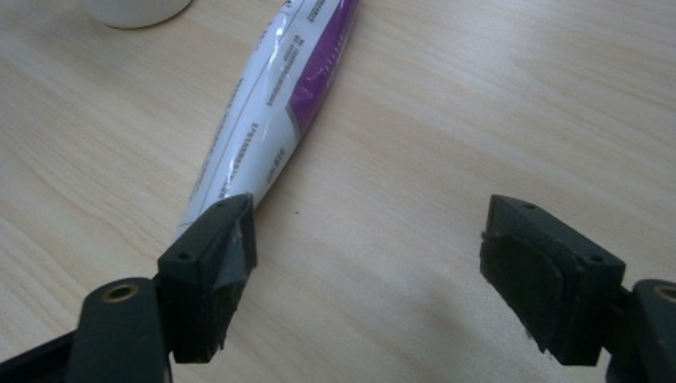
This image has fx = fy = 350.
Q1. Which is the more faraway one, point (295,342) or point (569,153)?
A: point (295,342)
B: point (569,153)
A1. B: point (569,153)

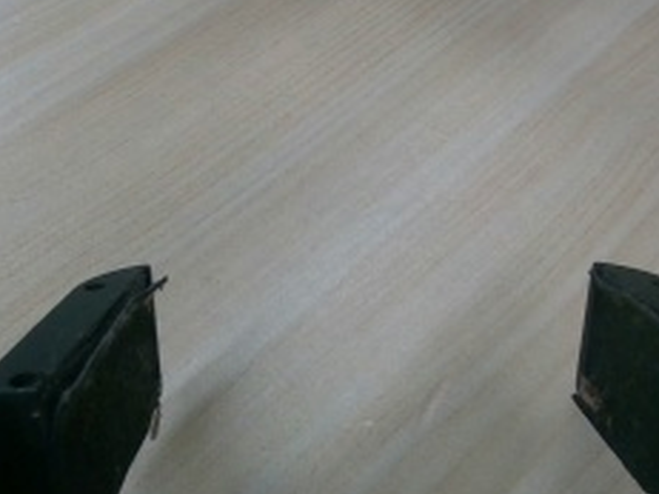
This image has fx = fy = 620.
Q2. Which is the more faraway one, point (55,161) or point (600,484)?
A: point (55,161)
B: point (600,484)
A2. A: point (55,161)

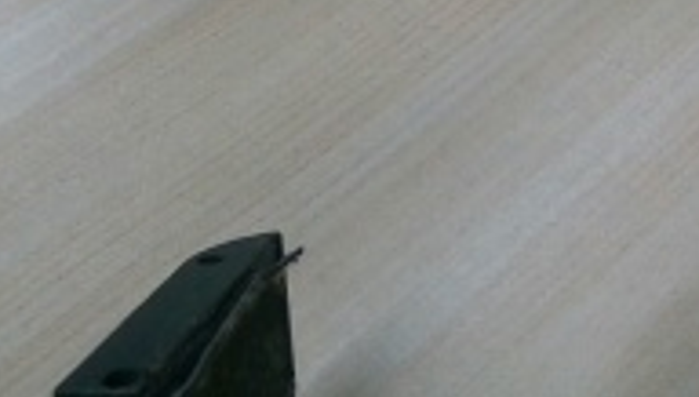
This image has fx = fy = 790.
Q3. Which is the more faraway one, point (314,209) or point (227,366)?
A: point (314,209)
B: point (227,366)
A3. A: point (314,209)

